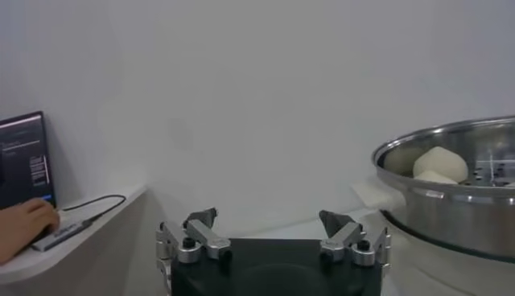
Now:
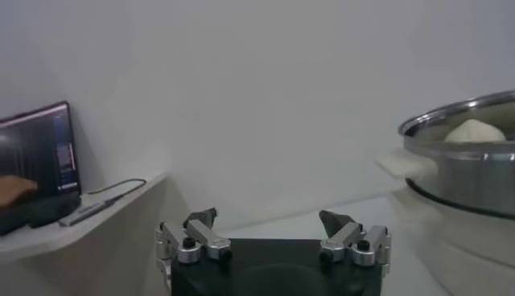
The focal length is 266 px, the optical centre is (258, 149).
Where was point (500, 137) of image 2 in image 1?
[463, 166]
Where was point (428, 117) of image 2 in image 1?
[399, 142]
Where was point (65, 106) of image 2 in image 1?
[39, 116]
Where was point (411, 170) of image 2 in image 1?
[382, 202]
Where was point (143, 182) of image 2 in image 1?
[122, 199]
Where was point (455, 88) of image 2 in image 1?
[426, 109]
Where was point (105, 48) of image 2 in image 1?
[83, 59]
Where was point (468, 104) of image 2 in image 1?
[434, 131]
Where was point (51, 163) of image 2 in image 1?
[23, 176]
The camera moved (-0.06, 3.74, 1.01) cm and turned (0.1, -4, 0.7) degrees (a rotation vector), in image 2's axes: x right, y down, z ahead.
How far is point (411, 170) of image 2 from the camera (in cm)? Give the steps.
Same point in image 1: (382, 202)
Lens distortion: small
Corrected for the turn = (382, 202) rotated by (-0.1, 4, -0.7) degrees = (406, 203)
Parallax in y = 203 - 170 = 33 px
Pixels from centre = 203 - 149 = 54 px
Depth = (focal length * move down - pixels from centre * move ahead) / parallax = (266 * 3.74 - 54 * 1.01) / 33 = (994.84 - 54.54) / 33 = 940.3 / 33 = 28.5 cm
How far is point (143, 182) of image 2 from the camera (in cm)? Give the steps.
Same point in image 1: (122, 199)
Lens distortion: small
Corrected for the turn = (122, 199) rotated by (-0.1, 4, -0.7) degrees = (145, 199)
Parallax in y = 199 - 182 = 17 px
Pixels from centre = 199 - 149 = 50 px
Depth = (focal length * move down - pixels from centre * move ahead) / parallax = (266 * 3.74 - 50 * 1.01) / 17 = (994.84 - 50.5) / 17 = 944.34 / 17 = 55.5 cm
